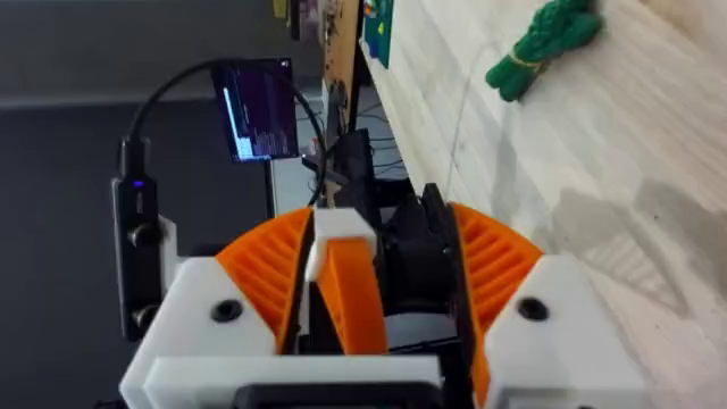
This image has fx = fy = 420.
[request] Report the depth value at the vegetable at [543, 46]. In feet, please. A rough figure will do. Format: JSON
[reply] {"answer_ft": 1}
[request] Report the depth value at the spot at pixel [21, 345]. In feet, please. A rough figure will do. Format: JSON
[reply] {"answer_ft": 9}
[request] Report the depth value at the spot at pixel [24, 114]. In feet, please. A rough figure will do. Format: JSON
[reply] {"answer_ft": 11}
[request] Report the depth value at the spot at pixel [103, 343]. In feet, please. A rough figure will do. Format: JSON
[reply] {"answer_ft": 9}
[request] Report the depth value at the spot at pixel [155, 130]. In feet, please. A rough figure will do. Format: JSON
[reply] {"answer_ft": 11}
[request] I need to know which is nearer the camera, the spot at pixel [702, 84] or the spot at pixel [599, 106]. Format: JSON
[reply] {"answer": "spot at pixel [702, 84]"}
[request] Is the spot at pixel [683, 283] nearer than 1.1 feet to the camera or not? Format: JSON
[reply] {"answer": true}
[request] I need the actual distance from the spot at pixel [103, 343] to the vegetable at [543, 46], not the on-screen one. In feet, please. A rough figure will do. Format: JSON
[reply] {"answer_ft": 11}
